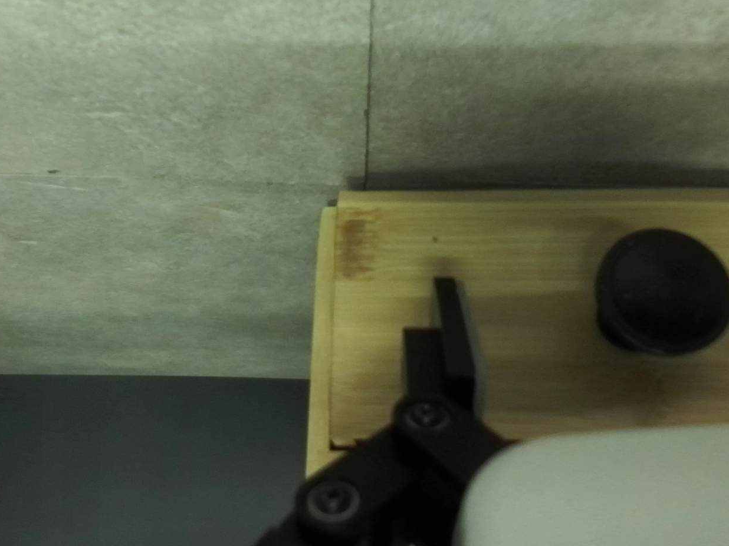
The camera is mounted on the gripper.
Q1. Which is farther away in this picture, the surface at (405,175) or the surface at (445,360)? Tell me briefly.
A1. The surface at (405,175), it's more distant.

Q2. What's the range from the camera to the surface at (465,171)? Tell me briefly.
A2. The surface at (465,171) sits about 19.0 centimetres away.

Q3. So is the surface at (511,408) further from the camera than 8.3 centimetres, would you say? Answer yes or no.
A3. Yes.

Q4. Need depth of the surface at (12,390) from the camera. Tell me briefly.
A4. About 49.7 centimetres.

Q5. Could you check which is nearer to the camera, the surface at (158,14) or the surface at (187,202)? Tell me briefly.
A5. That's the surface at (158,14).

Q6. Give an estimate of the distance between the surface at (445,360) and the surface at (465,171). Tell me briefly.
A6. About 9.0 centimetres apart.

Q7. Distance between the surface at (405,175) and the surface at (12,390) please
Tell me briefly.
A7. Estimated: 43.7 centimetres.

